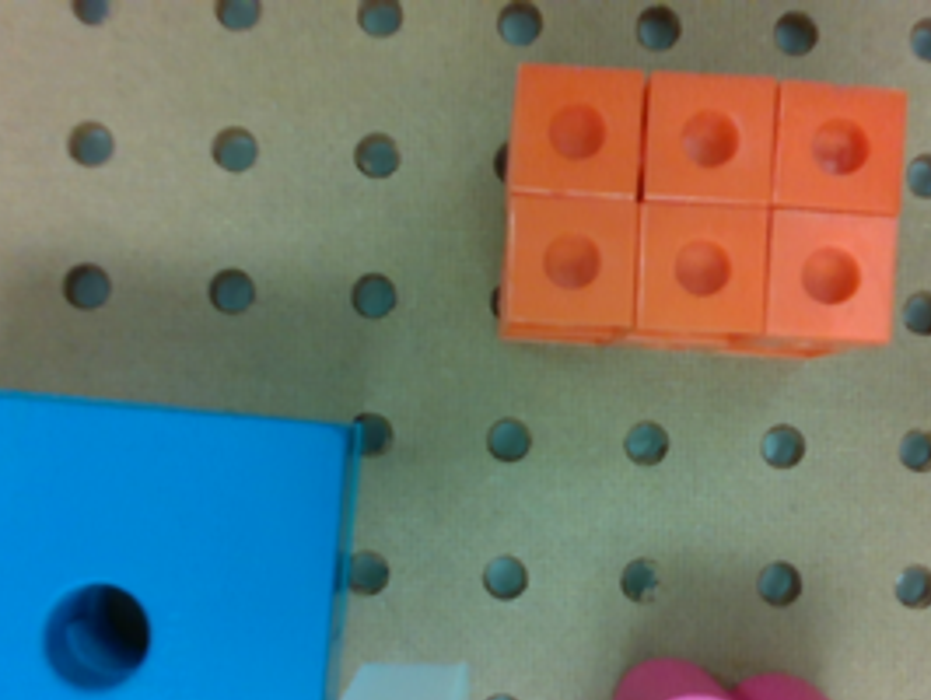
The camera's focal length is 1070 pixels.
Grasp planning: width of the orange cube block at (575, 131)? 0.7 in
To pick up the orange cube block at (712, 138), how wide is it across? 0.7 in
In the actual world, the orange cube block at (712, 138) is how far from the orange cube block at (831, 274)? 1.0 in
